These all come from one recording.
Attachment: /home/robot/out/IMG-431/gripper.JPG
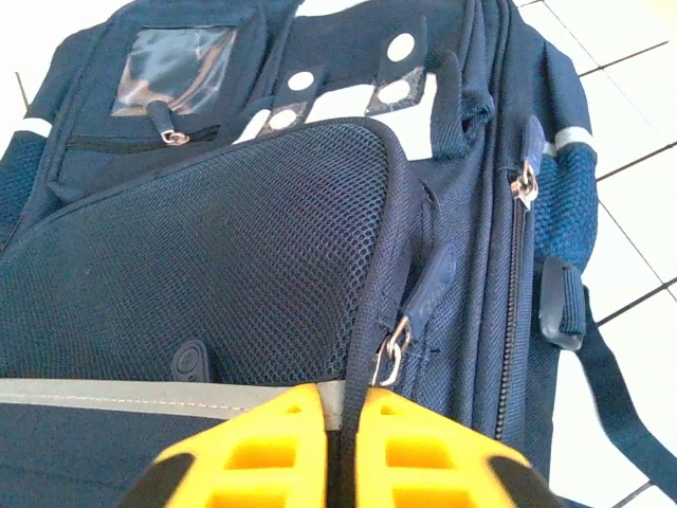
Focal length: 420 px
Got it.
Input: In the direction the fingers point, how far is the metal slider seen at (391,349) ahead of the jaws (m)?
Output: ~0.005 m
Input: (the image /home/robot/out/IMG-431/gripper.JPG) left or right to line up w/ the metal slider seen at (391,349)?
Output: Right
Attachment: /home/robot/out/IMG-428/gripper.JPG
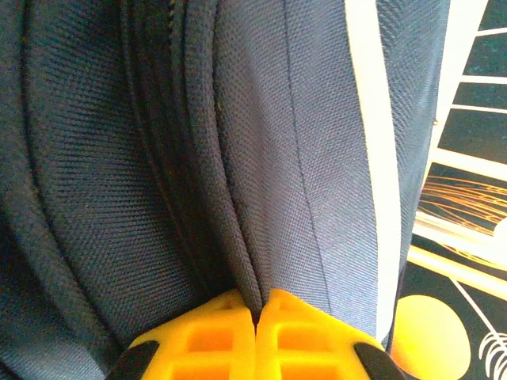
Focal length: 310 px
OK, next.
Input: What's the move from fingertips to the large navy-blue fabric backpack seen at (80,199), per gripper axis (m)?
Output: Left: 0.035 m, then up: 0.043 m, then back: 0.014 m
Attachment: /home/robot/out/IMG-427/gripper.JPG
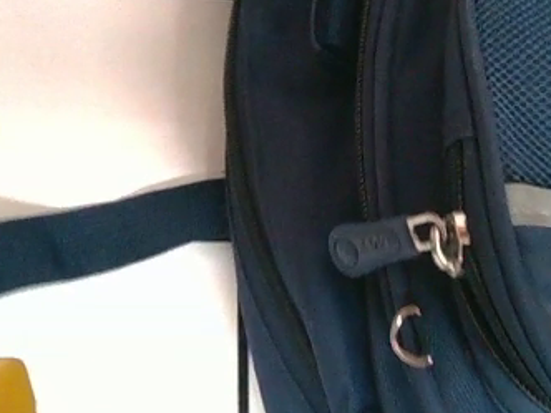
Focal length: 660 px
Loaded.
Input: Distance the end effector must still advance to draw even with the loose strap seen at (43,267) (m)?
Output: ~0.108 m
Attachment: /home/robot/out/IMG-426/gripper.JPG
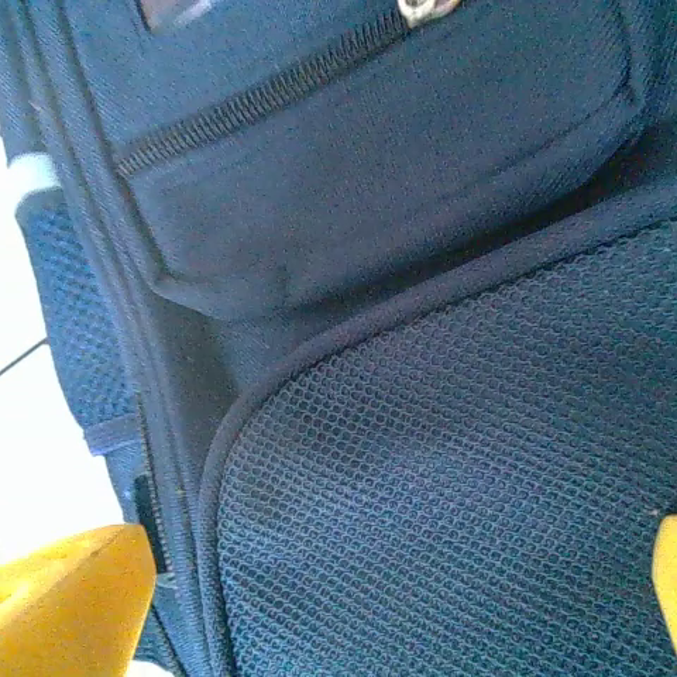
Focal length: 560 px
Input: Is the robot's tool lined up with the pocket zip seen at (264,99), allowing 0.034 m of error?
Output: No
